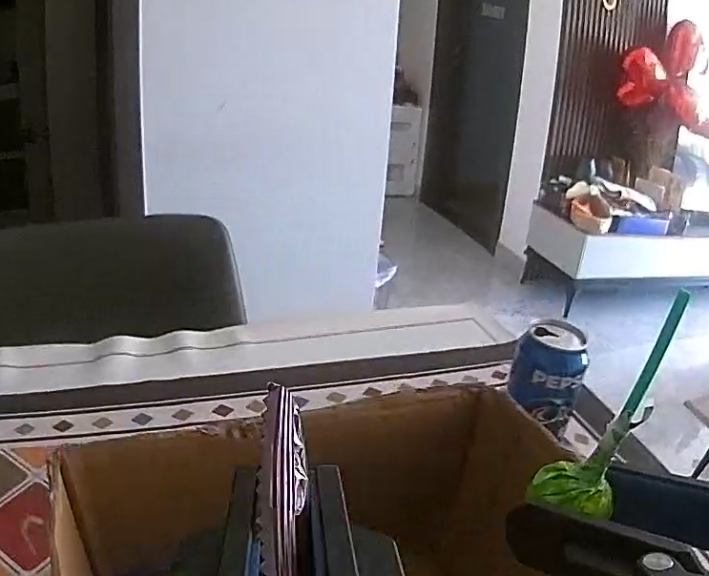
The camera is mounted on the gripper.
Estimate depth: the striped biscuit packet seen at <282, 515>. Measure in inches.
The striped biscuit packet seen at <282, 515> sits about 3.8in away.
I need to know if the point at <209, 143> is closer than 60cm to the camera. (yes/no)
No
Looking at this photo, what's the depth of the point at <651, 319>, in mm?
About 2476mm from the camera.
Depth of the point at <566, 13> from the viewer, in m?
2.206m.
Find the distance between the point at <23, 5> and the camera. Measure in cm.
It's about 118.4cm away.
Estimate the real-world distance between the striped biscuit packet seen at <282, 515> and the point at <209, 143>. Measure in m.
About 1.270m, straight-line.
